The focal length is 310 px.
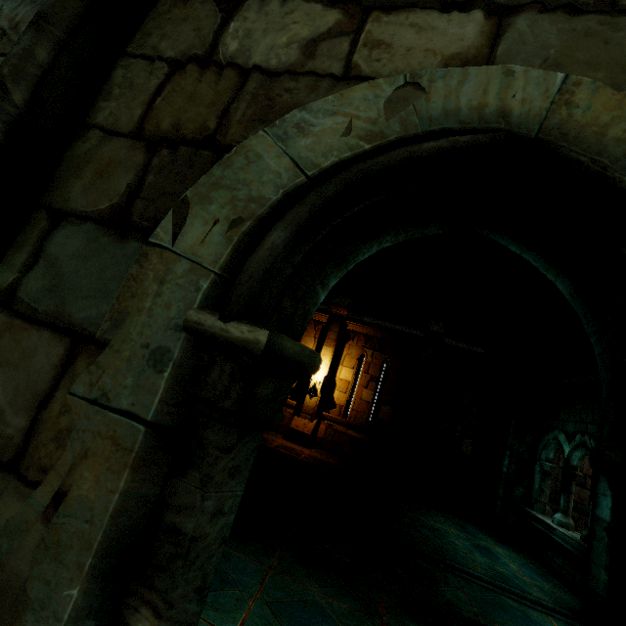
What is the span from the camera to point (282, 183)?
2.59 feet

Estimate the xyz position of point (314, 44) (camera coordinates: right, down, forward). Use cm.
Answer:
(0, -79, 92)

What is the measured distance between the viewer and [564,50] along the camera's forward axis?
0.78 metres

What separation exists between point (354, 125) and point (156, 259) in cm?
61

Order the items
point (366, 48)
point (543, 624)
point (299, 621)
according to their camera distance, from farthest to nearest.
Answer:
1. point (543, 624)
2. point (299, 621)
3. point (366, 48)

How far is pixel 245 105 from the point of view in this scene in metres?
0.88

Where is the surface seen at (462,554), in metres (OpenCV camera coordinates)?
(2.89, 4.67, 6.06)

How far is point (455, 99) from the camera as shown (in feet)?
2.56

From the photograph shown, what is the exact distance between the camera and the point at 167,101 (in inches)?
36.5

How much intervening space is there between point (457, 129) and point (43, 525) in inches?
49.8

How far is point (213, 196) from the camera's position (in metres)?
0.81

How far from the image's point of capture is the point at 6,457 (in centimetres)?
70

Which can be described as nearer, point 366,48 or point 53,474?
point 53,474

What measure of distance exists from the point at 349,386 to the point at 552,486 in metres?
7.34

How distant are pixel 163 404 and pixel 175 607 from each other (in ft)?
1.35

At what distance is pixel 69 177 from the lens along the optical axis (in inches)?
35.8

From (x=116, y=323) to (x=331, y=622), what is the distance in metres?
3.88

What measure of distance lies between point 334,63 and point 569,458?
9.27 m

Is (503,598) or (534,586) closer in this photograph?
(503,598)

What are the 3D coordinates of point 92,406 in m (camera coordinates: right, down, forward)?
(-0.49, 0.21, 0.70)

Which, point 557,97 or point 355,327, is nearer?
point 557,97

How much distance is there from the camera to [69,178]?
2.97ft

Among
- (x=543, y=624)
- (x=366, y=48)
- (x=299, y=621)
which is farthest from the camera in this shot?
(x=543, y=624)
